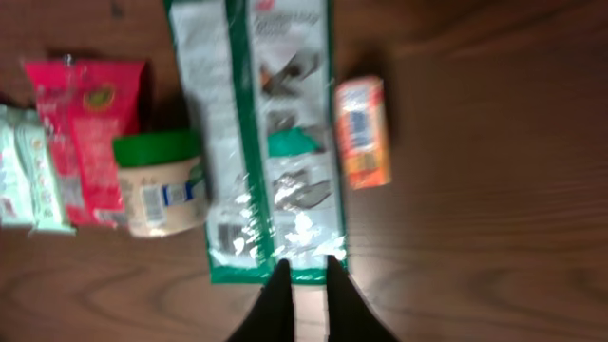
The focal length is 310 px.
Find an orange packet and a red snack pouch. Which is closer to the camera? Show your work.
Orange packet: at (359, 95), depth ~ 20.4 cm
Red snack pouch: at (87, 89), depth ~ 27.4 cm
Comparison: 20.4 < 27.4
Closer to the camera: orange packet
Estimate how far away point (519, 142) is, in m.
0.242
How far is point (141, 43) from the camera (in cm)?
27.9
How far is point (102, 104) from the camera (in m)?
0.266
